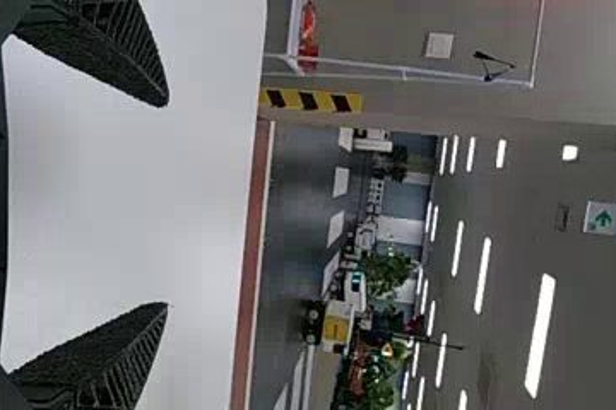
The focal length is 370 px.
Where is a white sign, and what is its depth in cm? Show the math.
Pixel: (604, 216)
Opposite edges: (602, 234), (605, 204)
Apparent span = sqrt((605 - 602)^2 + (234 - 204)^2) = 30 px
Actual span ≈ 21.9 cm
Distance = focal length * actual span / apparent span = 370 * 21.9 / 30 = 270.1 cm
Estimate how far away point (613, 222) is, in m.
2.592
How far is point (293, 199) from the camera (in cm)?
415.3
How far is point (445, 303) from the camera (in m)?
8.891
